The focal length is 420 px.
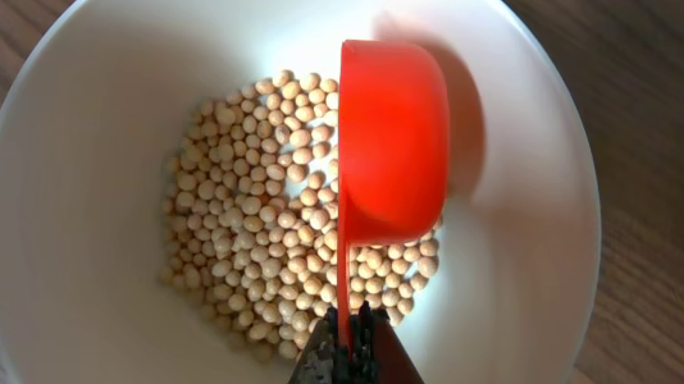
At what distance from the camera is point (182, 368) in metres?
0.150

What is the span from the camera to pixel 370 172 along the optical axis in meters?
0.104

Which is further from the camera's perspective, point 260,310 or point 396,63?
point 260,310

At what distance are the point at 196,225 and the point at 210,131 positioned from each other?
0.039 m

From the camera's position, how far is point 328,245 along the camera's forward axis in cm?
16.2

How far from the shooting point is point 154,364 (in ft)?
0.471

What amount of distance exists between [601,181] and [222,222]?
180 millimetres

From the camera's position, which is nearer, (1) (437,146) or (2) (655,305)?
(1) (437,146)

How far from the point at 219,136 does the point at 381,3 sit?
84 mm

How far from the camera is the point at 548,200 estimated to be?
0.114m

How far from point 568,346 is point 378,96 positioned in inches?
3.07

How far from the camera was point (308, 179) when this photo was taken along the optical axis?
16.8 cm

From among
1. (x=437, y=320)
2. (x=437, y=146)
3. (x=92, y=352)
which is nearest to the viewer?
(x=437, y=146)

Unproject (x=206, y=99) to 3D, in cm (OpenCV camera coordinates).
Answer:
(-5.4, -3.7, 16.7)

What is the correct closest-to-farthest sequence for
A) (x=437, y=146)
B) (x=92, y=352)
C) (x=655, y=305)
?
(x=437, y=146), (x=92, y=352), (x=655, y=305)

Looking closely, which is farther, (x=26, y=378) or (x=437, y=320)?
(x=437, y=320)

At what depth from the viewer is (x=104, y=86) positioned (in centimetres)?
13.3

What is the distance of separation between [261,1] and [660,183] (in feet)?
0.657

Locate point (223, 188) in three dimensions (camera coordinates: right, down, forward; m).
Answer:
(-0.048, -0.001, 0.170)

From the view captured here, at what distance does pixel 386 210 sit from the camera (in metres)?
0.106

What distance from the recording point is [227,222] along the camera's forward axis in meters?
0.169

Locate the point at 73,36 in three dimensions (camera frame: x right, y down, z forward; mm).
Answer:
(-77, -45, 119)
